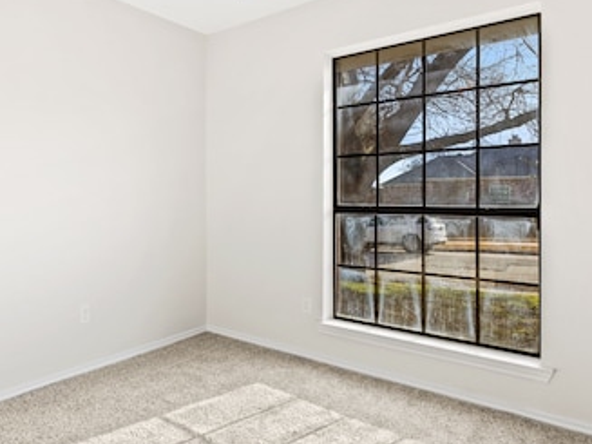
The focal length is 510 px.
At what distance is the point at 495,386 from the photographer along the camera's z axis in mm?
2913

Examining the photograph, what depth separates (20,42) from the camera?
8.82ft

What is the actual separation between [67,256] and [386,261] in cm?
202

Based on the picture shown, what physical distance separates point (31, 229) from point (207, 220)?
1500 millimetres

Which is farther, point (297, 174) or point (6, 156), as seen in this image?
point (297, 174)

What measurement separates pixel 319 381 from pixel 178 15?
106 inches

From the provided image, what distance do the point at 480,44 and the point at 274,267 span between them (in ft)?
6.38

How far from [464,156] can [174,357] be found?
2.26 metres

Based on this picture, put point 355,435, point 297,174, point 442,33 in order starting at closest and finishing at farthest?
point 355,435 → point 442,33 → point 297,174

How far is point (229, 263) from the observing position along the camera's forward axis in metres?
3.99

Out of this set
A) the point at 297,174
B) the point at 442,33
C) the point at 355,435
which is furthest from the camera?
the point at 297,174

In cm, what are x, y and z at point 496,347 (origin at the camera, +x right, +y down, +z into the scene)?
(108, 67, 303)

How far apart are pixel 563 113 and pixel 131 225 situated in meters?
2.63

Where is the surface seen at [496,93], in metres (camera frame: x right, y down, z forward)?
(1.08, -0.71, 2.92)

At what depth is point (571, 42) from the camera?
260cm

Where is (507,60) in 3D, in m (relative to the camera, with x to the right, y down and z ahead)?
(1.13, -0.89, 2.89)

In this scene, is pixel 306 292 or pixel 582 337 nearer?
pixel 582 337

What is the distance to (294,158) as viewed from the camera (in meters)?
3.58

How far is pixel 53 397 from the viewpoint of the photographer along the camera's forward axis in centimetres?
277

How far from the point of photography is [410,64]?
3.21 m

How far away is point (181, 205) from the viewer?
387 centimetres

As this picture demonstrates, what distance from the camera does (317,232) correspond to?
3506 millimetres
